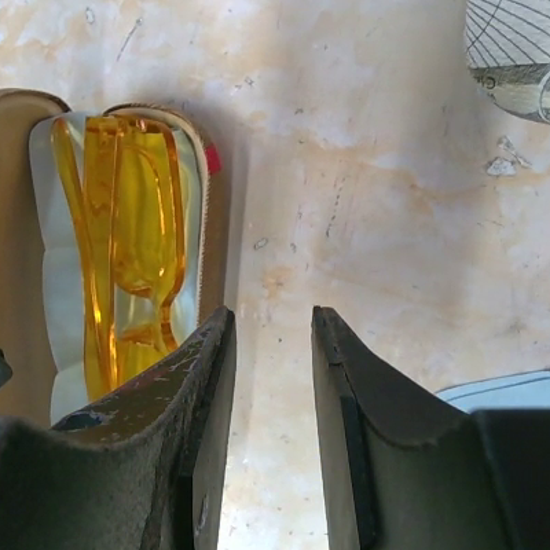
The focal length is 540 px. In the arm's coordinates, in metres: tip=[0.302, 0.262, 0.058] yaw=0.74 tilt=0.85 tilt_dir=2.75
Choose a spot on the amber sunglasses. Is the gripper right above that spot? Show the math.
Amber sunglasses: pixel (127, 239)
Where the gripper would land: (333, 287)
Error right in the image ≈ -0.062 m
Error up in the image ≈ 0.016 m
Image right, in the arm's axes = (cos(yaw), sin(yaw)) = (cos(0.74), sin(0.74)) = (0.738, 0.674)
Image up, in the arm's axes = (-sin(yaw), cos(yaw)) = (-0.674, 0.738)
Move = error right × image right + error up × image up = -0.062 × (0.738, 0.674) + 0.016 × (-0.674, 0.738) = (-0.057, -0.030) m
New position = tip + move = (0.302, 0.262) + (-0.057, -0.030) = (0.245, 0.232) m
Length of the move = √((-0.057)² + (-0.030)²) = 0.064 m
Lined up (within 0.02 m)? 0.064 ≥ 0.02, so no
